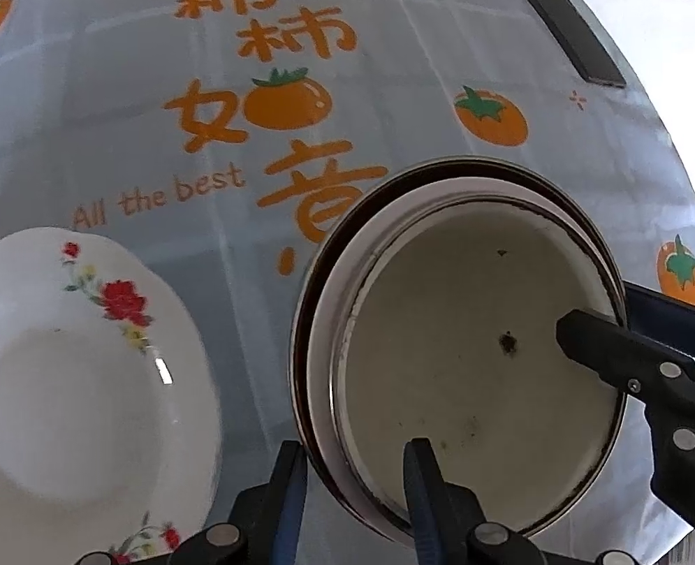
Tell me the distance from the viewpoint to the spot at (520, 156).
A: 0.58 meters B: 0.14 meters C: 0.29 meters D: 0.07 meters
C
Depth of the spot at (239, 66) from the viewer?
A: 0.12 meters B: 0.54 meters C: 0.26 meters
C
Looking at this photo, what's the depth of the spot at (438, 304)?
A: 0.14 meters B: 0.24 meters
A
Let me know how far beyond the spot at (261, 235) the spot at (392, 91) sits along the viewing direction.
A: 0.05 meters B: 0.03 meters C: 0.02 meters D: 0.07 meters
A
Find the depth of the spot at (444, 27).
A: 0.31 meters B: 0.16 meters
A
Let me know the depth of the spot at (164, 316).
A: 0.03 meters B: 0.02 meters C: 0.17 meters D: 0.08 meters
C
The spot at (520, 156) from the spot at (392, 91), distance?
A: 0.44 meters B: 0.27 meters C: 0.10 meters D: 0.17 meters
C
